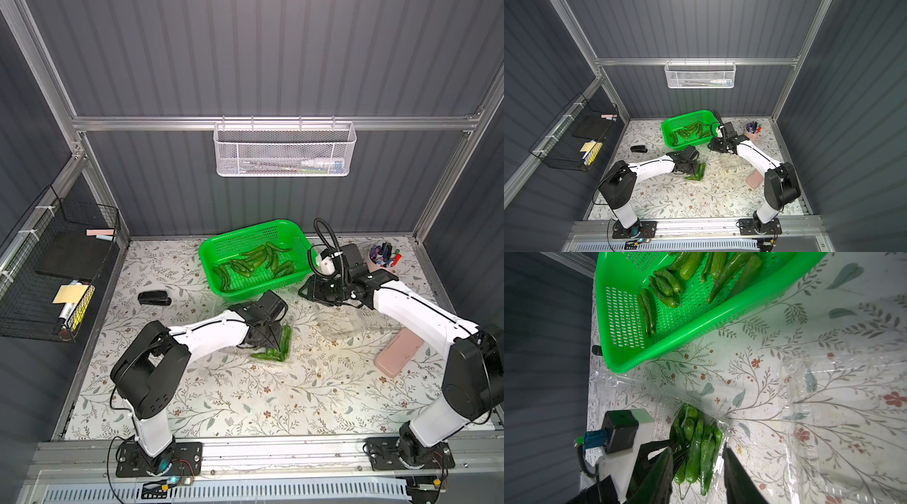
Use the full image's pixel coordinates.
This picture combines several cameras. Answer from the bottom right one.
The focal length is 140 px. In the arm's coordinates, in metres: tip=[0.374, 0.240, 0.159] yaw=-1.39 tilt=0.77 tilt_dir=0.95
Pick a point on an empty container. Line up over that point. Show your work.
Empty container: at (841, 426)
Going straight down, the gripper lands at: (700, 456)
Gap right in the picture ~ 0.099 m
Gap up in the picture ~ 0.001 m
Picture right, in the arm's axes = (cos(yaw), sin(yaw)) = (cos(-1.39), sin(-1.39)) = (0.180, -0.984)
Picture up, in the arm's axes = (-sin(yaw), cos(yaw)) = (0.984, 0.180)
Move = gap right * picture right + gap up * picture up = 0.099 * (0.180, -0.984) + 0.001 * (0.984, 0.180) = (0.019, -0.097) m
Target = tip + move = (0.374, 0.240) + (0.019, -0.097) = (0.393, 0.143) m
Distance to move = sqrt(0.019**2 + (-0.097)**2) = 0.099 m
Lined up already (within 0.02 m)? 0.099 >= 0.02, so no
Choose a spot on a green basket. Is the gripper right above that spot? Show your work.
Green basket: at (678, 339)
Going straight down, the gripper lands at: (700, 456)
Gap right in the picture ~ -0.064 m
Gap up in the picture ~ 0.097 m
Picture right, in the arm's axes = (cos(yaw), sin(yaw)) = (cos(-1.39), sin(-1.39)) = (0.180, -0.984)
Picture up, in the arm's axes = (-sin(yaw), cos(yaw)) = (0.984, 0.180)
Move = gap right * picture right + gap up * picture up = -0.064 * (0.180, -0.984) + 0.097 * (0.984, 0.180) = (0.084, 0.080) m
Target = tip + move = (0.374, 0.240) + (0.084, 0.080) = (0.458, 0.320) m
Distance to move = sqrt(0.084**2 + 0.080**2) = 0.116 m
Lined up (within 0.02 m)? 0.116 >= 0.02, so no
